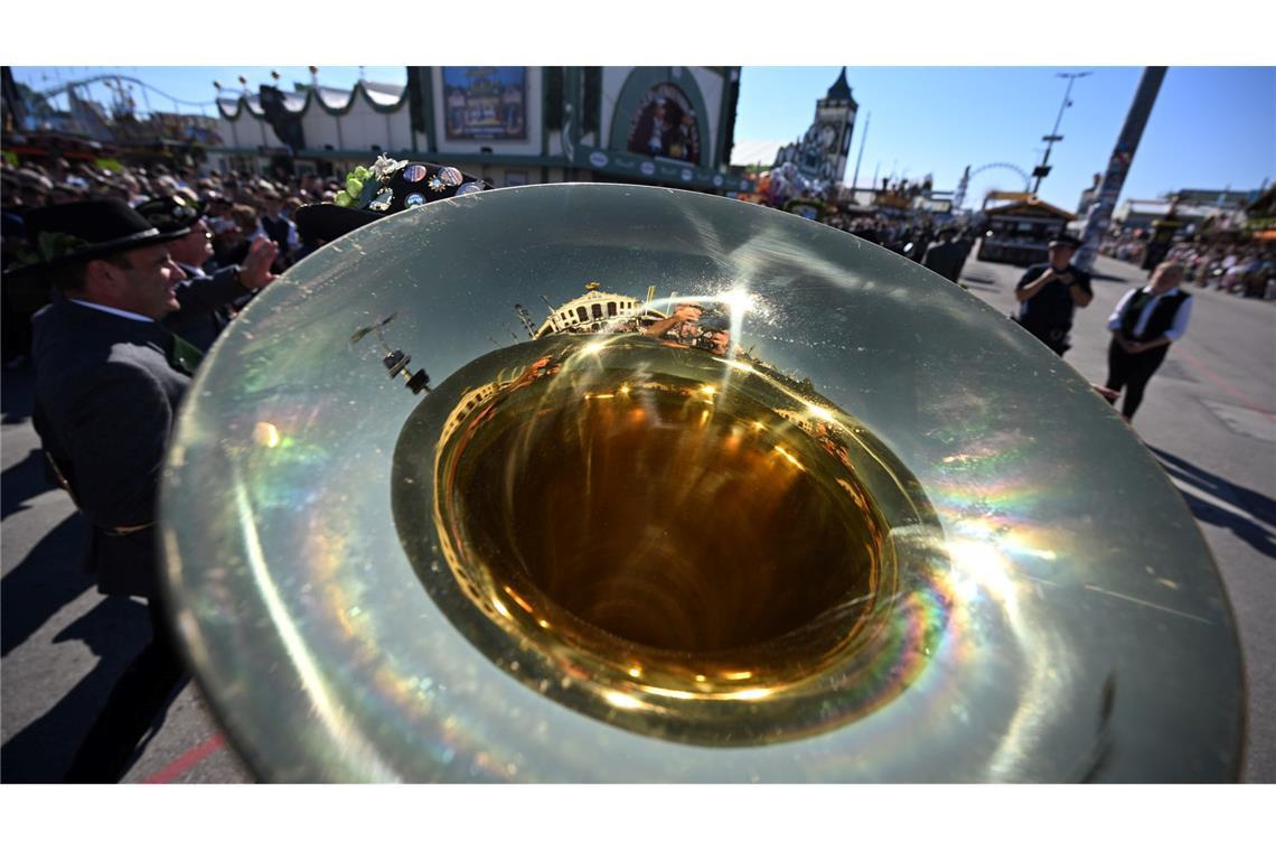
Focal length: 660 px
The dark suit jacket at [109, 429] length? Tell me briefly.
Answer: About 0.75 metres.
